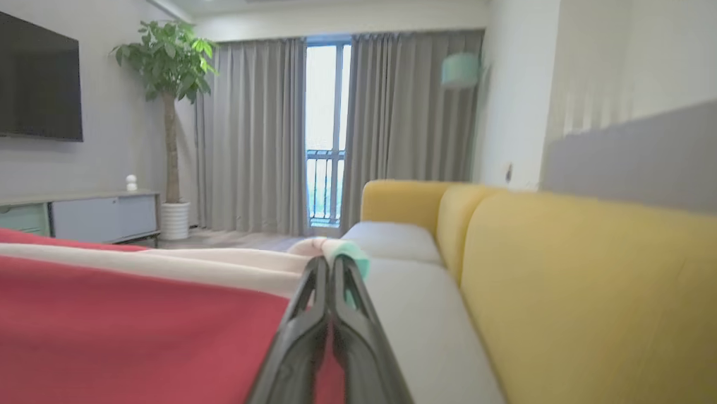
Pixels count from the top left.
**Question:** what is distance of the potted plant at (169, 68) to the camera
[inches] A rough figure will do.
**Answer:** 118 inches

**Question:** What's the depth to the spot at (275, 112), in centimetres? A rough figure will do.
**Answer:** 379 centimetres

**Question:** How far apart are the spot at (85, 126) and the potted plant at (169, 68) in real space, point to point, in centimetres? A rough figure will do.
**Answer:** 86 centimetres

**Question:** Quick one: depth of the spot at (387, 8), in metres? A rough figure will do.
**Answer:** 3.56 metres

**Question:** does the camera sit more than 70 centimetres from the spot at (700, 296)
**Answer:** no

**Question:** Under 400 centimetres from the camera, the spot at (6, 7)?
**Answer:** yes

